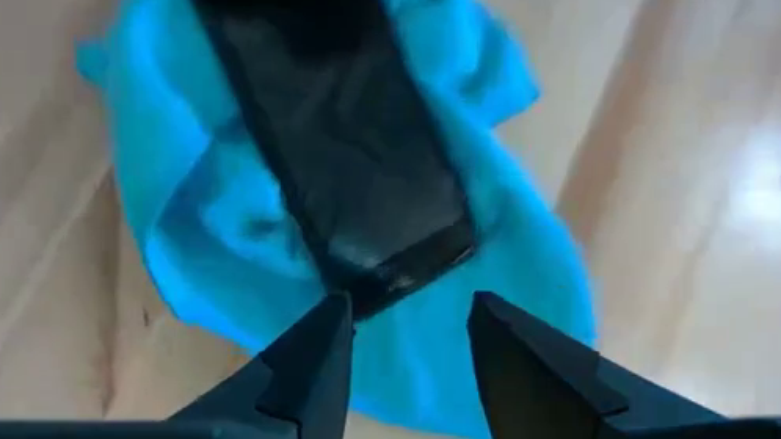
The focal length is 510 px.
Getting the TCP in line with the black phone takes 2.5 centimeters left and 2.5 centimeters up.
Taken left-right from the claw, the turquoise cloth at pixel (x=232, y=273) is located 6.4 centimeters left.
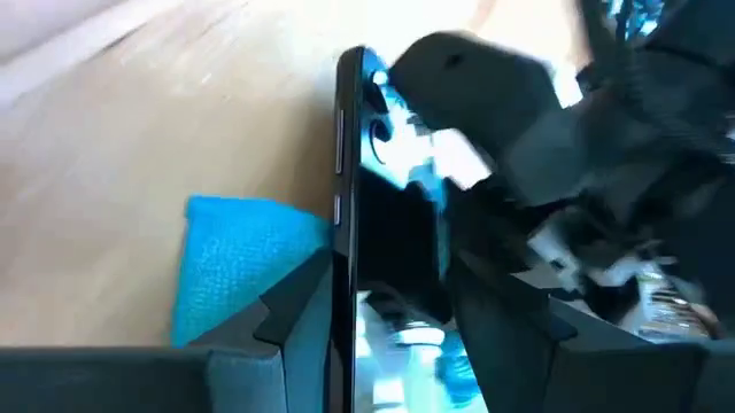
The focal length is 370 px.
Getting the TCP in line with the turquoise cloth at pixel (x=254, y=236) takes 4.6 centimeters left and 0.6 centimeters up.
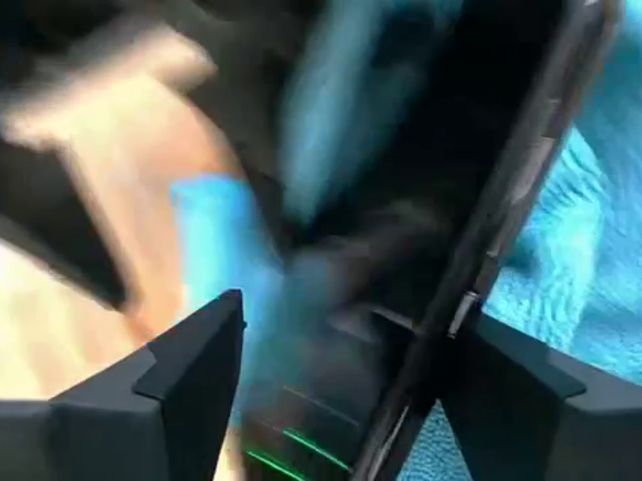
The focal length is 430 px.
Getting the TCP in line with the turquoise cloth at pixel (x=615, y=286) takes 7.5 centimeters right and 0.2 centimeters up.
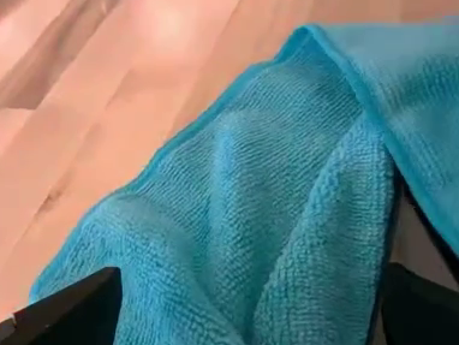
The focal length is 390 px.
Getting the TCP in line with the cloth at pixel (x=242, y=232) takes 0.1 centimeters left and 0.5 centimeters up.
